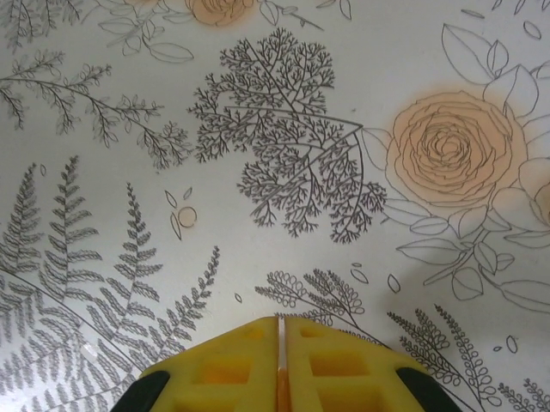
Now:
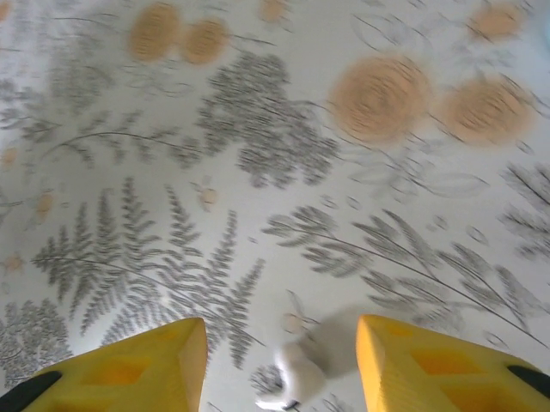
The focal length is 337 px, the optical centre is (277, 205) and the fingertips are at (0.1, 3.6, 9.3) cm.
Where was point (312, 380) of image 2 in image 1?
out of view
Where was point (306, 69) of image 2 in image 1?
[362, 78]
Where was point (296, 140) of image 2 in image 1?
[329, 172]
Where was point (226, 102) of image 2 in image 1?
[238, 91]
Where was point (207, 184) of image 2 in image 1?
[187, 199]
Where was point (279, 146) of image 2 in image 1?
[303, 173]
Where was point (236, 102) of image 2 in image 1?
[253, 95]
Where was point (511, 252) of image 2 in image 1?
out of view
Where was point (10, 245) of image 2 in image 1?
out of view
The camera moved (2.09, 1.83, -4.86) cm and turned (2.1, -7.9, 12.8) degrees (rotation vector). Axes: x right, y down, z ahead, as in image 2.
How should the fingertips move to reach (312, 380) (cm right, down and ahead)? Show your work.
In image 1: out of view, so can't triangulate
Depth by eye ≈ 13.5 cm
Right of the camera = (x − centre x) × depth ÷ focal length = (312 − 277) × 13.5 ÷ 337 = 1.4 cm
Down from the camera = (y − centre y) × depth ÷ focal length = (380 − 205) × 13.5 ÷ 337 = 7.0 cm
Offset = (right, down, depth) − fingertips = (1.4, 7.0, 13.5) − (0.1, 3.6, 9.3) = (1.3, 3.4, 4.2) cm
Would closing now pinch that exact spot? no
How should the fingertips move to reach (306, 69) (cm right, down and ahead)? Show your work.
In image 1: (362, 78)
Lens distortion: small
Corrected for the turn = (362, 78) rotated by (-2.1, 7.9, -12.8) degrees = (381, 66)
Parallax in x = 381 − 306 = 75 px
Pixels from centre = 381 − 277 = 104 px
Depth = (focal length × move right − pixels from centre × move ahead) ÷ parallax = (337 × 2.09 − 104 × (-4.86)) ÷ 75 = (704.33 − (-505.44)) ÷ 75 = 1209.77 ÷ 75 = 16.1 cm
Right of the camera = (x − centre x) × depth ÷ focal length = (306 − 277) × 16.1 ÷ 337 = 1.4 cm
Down from the camera = (y − centre y) × depth ÷ focal length = (69 − 205) × 16.1 ÷ 337 = -6.5 cm
Offset = (right, down, depth) − fingertips = (1.4, -6.5, 16.1) − (0.1, 3.6, 9.3) = (1.3, -10.1, 6.8) cm
Would closing now pinch that exact spot? no
